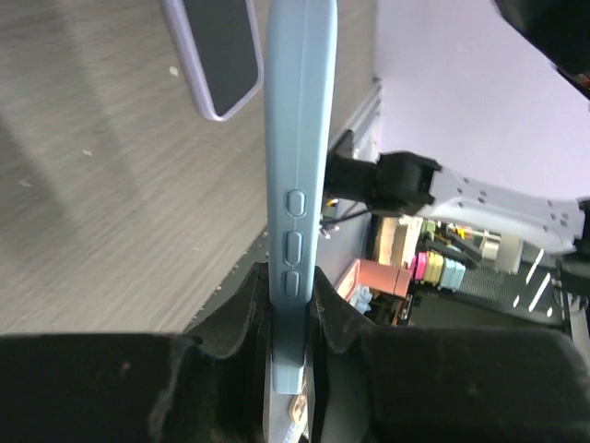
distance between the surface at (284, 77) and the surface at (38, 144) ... 0.155 meters
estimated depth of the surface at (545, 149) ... 0.668 meters
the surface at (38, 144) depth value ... 0.166 meters
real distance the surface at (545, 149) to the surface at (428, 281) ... 4.556 meters
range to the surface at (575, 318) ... 4.385 meters
